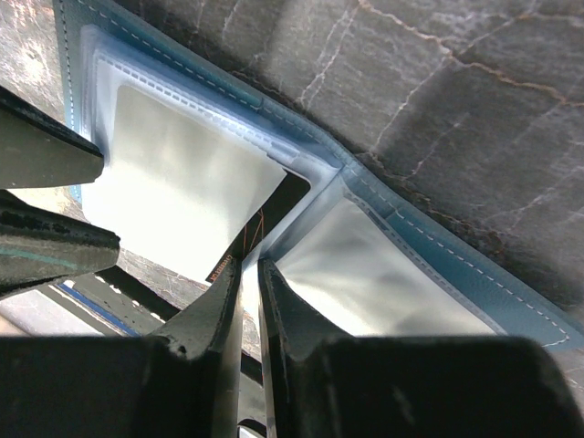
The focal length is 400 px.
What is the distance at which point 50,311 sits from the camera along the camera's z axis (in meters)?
0.36

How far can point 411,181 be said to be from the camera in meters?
0.10

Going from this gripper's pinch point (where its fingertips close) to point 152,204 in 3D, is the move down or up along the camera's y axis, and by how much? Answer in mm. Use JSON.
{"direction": "up", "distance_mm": 23}

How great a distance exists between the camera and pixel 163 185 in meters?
0.12

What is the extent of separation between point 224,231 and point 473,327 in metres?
0.08

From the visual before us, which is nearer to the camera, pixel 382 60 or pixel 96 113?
pixel 382 60

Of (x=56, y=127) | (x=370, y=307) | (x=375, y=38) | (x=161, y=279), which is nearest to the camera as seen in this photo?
(x=375, y=38)

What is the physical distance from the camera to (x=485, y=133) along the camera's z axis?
0.09m

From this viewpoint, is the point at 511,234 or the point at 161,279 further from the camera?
the point at 161,279

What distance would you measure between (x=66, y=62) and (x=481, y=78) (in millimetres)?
116

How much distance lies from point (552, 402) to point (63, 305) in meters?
0.37

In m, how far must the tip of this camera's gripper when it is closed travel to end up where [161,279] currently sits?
0.08

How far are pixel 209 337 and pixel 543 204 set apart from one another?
7.7 centimetres

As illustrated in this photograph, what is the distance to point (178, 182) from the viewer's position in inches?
4.71

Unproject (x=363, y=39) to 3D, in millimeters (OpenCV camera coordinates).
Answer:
(14, -36, 82)

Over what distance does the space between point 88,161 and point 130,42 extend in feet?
0.13

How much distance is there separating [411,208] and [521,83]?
0.121 feet

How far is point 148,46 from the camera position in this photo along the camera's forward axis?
9.8 centimetres

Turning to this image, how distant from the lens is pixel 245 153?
10.3 centimetres

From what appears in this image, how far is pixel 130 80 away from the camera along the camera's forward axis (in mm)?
98

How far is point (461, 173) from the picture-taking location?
0.09 meters

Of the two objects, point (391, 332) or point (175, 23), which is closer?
point (175, 23)

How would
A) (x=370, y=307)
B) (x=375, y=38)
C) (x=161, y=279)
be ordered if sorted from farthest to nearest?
1. (x=161, y=279)
2. (x=370, y=307)
3. (x=375, y=38)

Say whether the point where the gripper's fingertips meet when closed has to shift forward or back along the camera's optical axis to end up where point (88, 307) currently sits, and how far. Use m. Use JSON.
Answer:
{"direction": "forward", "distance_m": 0.147}

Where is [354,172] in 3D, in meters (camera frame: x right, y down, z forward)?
(0.016, -0.012, 0.102)

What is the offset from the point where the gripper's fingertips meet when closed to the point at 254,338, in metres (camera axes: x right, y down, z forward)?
(-0.005, 0.045, 0.058)

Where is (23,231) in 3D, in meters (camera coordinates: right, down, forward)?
(-0.056, 0.003, 0.077)
